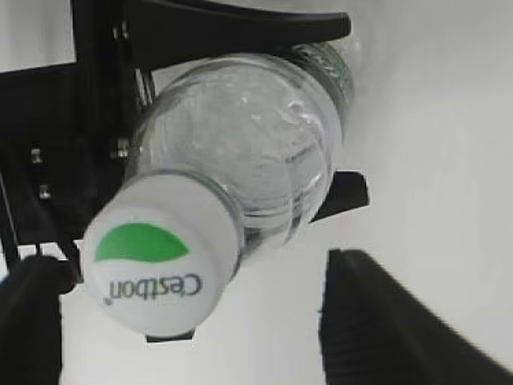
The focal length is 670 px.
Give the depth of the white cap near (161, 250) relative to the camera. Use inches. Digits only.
5.4
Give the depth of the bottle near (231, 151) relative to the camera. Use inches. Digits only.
7.3
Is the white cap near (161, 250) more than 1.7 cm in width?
Yes
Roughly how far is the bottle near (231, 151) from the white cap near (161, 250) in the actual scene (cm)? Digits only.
5.5
